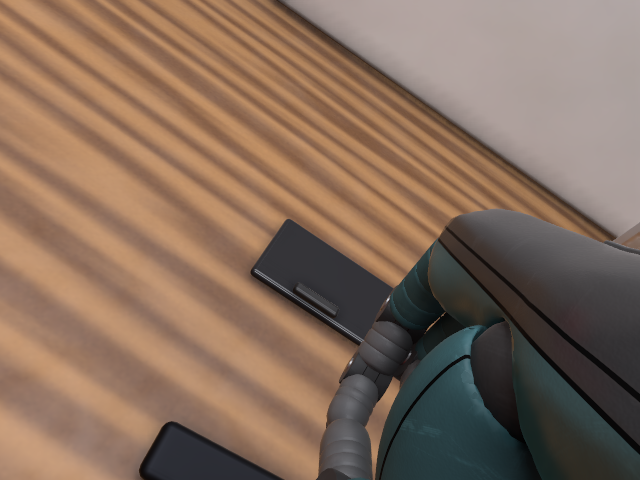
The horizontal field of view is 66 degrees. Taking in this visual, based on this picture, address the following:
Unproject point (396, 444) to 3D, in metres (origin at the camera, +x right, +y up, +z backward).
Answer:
(0.014, -0.038, -0.093)

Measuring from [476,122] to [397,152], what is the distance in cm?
17.1

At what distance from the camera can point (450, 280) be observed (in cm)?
11.5

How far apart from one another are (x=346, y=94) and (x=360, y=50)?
106 mm

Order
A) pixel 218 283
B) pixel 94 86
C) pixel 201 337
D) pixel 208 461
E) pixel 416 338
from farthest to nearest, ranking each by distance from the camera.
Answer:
pixel 94 86
pixel 218 283
pixel 201 337
pixel 208 461
pixel 416 338

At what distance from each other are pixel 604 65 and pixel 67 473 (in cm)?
67.6

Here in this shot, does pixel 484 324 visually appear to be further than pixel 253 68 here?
No

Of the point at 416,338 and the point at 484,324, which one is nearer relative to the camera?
the point at 484,324

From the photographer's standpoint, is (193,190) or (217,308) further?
(193,190)

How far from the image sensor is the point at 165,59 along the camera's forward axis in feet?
1.639

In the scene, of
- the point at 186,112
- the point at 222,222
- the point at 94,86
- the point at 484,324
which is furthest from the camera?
the point at 186,112

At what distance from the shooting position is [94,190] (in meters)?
0.365

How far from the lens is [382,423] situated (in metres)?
0.357

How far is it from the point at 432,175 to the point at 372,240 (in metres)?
0.173

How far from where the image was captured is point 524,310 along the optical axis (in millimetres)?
81

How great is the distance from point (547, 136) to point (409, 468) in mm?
679

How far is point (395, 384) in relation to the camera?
384 mm

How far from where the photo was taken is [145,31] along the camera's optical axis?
0.513m

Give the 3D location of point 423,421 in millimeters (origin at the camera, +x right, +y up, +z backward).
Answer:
(18, -32, -88)

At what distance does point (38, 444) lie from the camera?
255 millimetres

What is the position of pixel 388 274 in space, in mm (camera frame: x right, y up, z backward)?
(63, -32, -458)

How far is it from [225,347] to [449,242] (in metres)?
0.243

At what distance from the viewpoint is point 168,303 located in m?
0.337
